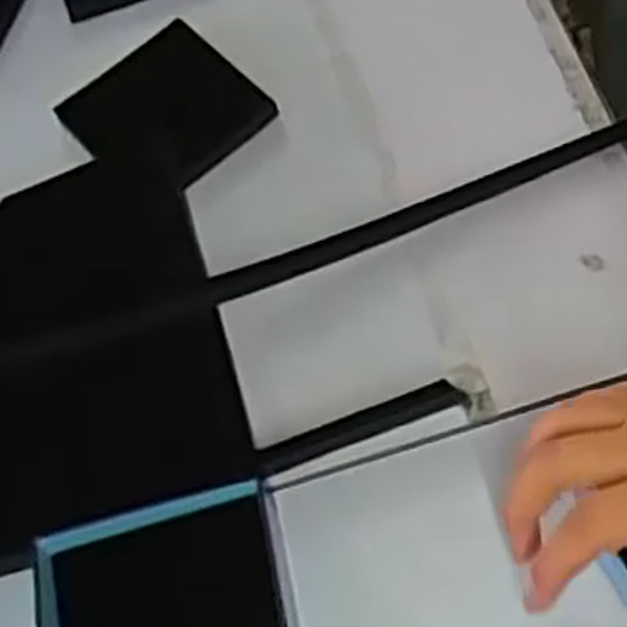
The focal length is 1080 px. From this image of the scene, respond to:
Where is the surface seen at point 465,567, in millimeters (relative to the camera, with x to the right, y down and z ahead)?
(66, 109, 481)

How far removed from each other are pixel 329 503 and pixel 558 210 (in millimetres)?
190

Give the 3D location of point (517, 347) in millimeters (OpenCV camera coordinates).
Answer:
(99, 16, 526)

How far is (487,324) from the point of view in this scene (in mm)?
532

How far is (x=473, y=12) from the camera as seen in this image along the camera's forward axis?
62.8 centimetres

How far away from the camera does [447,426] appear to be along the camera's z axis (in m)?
0.512

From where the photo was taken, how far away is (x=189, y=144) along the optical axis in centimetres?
60.0

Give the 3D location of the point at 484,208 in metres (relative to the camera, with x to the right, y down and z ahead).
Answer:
(0.089, -0.054, 0.556)

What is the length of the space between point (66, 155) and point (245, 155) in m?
0.099

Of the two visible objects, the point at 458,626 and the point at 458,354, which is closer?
the point at 458,626

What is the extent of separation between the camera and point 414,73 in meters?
0.615

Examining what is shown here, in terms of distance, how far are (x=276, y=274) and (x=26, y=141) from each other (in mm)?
184

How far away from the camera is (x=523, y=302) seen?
538 mm

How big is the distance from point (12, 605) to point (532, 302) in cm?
27.6

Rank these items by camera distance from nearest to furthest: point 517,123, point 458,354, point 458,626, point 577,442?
point 577,442 → point 458,626 → point 458,354 → point 517,123

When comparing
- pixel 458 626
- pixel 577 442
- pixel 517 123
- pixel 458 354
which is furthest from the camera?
pixel 517 123

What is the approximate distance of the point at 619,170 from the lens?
1.827 feet

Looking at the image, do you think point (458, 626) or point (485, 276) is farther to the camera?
point (485, 276)

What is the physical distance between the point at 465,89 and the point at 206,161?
15.3 centimetres

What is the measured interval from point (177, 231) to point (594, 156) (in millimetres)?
224

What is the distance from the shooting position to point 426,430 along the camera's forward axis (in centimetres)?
51.3

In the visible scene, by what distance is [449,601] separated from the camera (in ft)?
1.571

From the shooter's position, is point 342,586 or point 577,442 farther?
point 342,586
